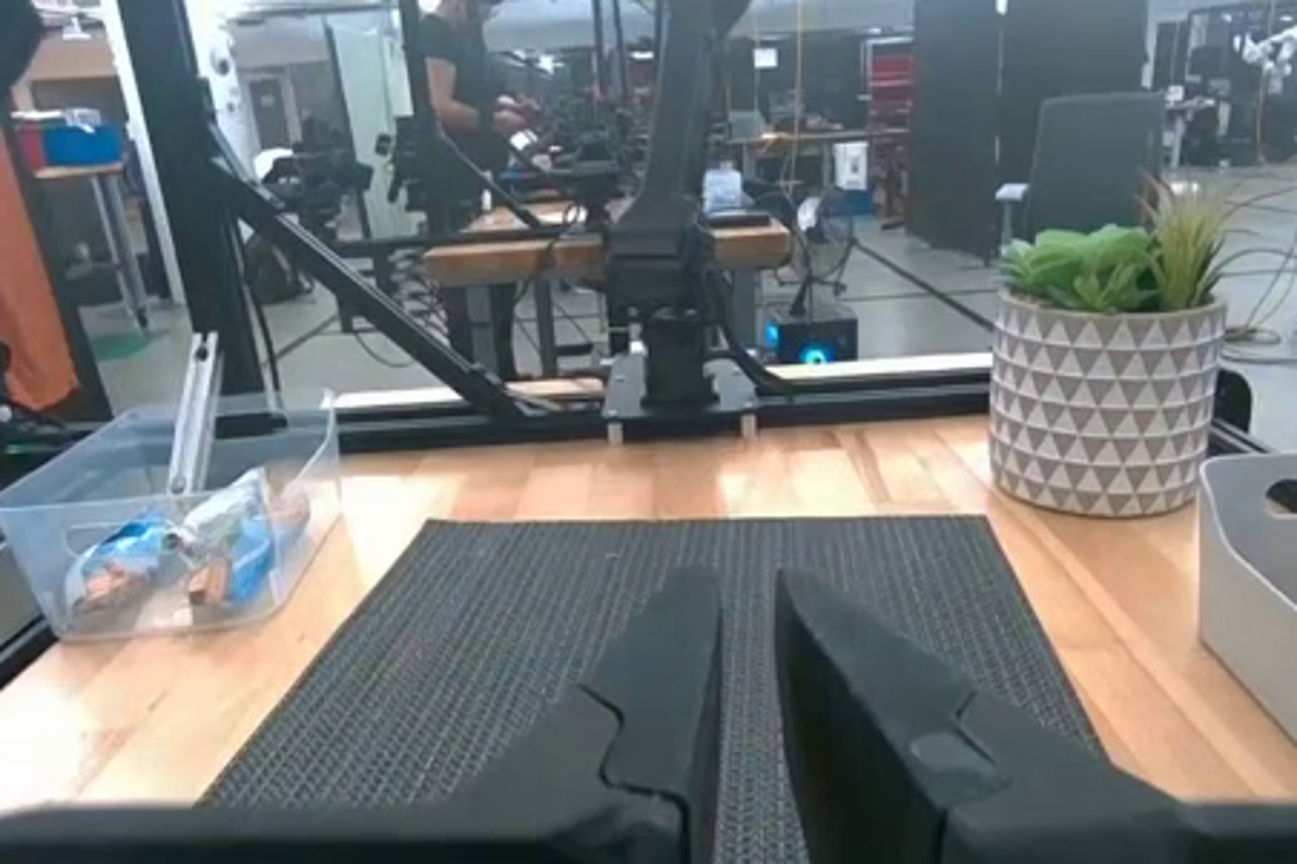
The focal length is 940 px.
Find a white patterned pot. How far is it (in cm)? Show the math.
Pixel: (1106, 377)
Opposite edges: (1103, 515), (1108, 317)
Apparent span = √((1108 - 1103)² + (515 - 317)²) = 198 px
Real span ≈ 12.0 cm
Distance from the camera = focal length × real span / apparent span = 940 × 12.0 / 198 = 57.0 cm
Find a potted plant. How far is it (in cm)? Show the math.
Pixel: (1111, 317)
Opposite edges: (1081, 511), (1126, 227)
Apparent span = √((1126 - 1081)² + (511 - 227)²) = 288 px
Real span ≈ 17.2 cm
Distance from the camera = focal length × real span / apparent span = 940 × 17.2 / 288 = 56.1 cm
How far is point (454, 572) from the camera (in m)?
0.551
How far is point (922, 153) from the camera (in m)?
4.375
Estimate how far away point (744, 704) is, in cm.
41.0
